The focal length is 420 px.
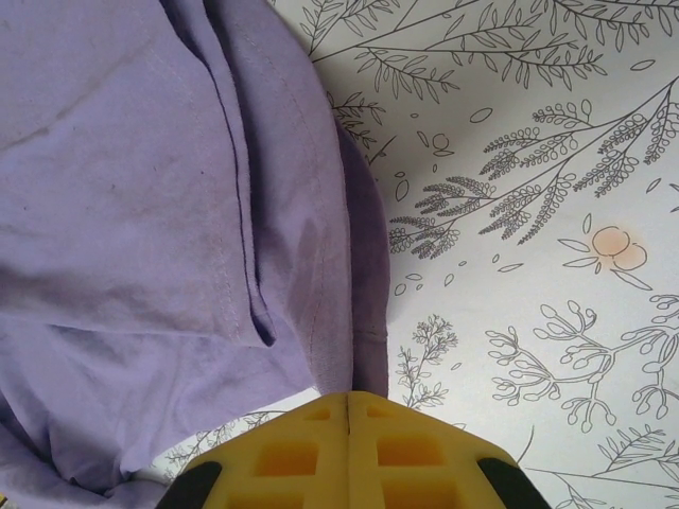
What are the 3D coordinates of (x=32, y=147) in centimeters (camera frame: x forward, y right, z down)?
(23.7, -18.0, -6.1)

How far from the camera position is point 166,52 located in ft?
0.60

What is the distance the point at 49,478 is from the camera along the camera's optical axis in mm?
321

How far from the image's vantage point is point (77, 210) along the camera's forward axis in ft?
0.78

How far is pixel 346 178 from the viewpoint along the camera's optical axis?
0.545 feet

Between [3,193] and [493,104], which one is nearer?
[493,104]

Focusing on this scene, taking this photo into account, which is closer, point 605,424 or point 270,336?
point 605,424

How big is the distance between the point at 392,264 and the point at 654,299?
92mm

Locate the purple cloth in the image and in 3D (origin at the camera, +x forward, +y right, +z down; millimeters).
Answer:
[160, 212], at (212, -93, -21)

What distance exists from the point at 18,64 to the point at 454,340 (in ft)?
0.88

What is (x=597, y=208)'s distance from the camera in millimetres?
137

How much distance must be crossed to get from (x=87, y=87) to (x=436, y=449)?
0.776 feet

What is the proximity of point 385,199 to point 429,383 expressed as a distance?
83 millimetres

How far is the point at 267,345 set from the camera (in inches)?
7.94

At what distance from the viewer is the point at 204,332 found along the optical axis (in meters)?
0.22

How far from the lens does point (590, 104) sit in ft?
0.43

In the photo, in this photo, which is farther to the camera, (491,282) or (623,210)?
(491,282)

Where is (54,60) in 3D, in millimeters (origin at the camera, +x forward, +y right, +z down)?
(215, -152, -102)
